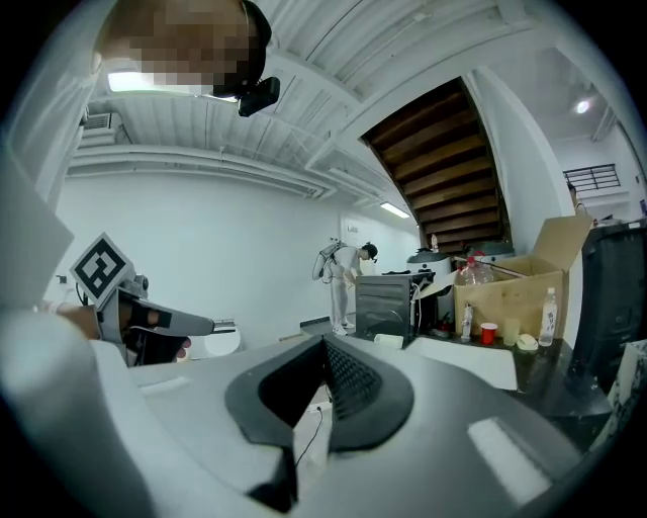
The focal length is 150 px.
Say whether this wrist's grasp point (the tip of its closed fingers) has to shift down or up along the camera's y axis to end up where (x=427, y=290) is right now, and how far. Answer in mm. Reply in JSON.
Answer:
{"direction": "down", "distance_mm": 144}

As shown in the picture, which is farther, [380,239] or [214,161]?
[380,239]

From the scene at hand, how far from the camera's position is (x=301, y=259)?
247.5cm

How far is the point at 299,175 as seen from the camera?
202.6cm

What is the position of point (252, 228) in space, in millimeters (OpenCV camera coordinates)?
(-1025, -441, 2075)

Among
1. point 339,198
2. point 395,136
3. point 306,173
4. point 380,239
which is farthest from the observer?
point 380,239

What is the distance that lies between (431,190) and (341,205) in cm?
174.6

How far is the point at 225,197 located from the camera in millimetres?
1885

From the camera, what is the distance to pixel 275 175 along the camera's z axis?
1.99 meters

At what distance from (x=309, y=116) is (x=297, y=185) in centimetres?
114.3

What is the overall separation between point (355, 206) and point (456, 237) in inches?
83.56

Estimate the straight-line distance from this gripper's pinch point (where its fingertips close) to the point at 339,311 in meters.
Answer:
2.11

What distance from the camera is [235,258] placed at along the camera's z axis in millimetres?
1914

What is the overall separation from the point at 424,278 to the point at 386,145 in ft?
5.41

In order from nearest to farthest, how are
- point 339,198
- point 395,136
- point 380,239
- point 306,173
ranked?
point 395,136 < point 306,173 < point 339,198 < point 380,239

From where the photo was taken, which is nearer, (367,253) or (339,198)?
(367,253)

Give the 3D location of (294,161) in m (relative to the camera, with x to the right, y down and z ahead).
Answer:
(-0.448, -1.532, 2.153)

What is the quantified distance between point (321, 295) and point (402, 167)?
232.0 cm

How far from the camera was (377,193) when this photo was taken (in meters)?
2.86

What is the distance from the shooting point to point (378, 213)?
382.2 centimetres

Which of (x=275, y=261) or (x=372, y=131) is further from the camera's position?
(x=275, y=261)

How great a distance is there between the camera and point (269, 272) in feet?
7.09

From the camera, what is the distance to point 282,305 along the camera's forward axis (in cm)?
222.0

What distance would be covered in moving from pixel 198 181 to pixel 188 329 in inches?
98.15

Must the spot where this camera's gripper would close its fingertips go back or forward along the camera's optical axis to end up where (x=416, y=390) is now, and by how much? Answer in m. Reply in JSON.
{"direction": "back", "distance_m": 0.059}

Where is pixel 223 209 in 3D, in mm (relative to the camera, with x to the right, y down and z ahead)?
(-1383, -680, 1864)

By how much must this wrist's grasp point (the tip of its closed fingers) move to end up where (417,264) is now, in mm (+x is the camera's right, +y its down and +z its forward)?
(1109, 17, 1527)
